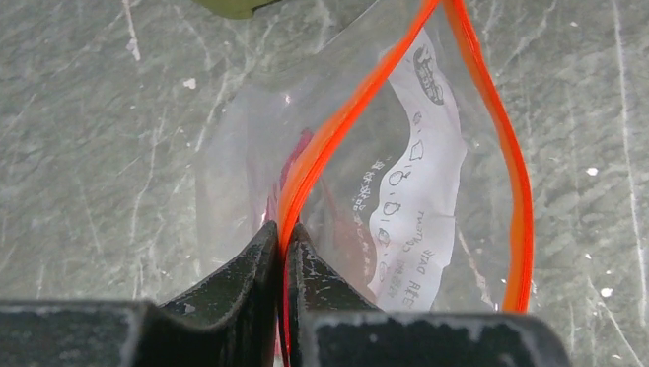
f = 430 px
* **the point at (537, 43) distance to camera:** 37.8 cm
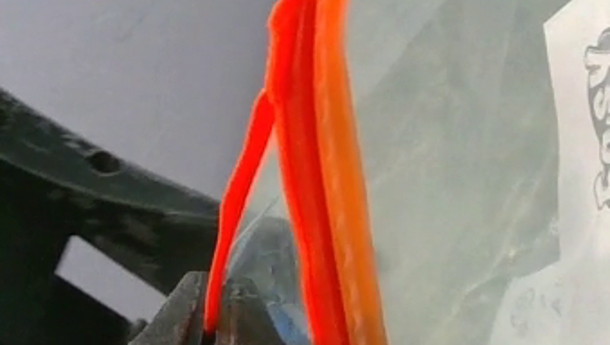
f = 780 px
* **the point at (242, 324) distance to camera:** 11.3 cm
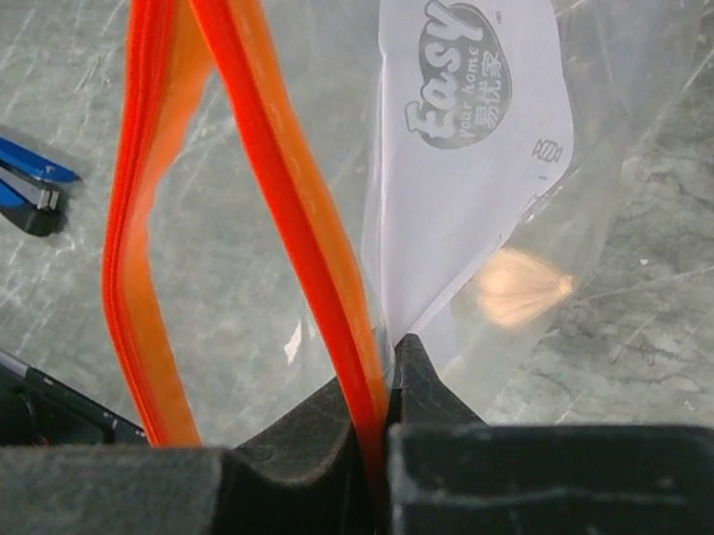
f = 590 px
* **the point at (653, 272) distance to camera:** 33.7 cm
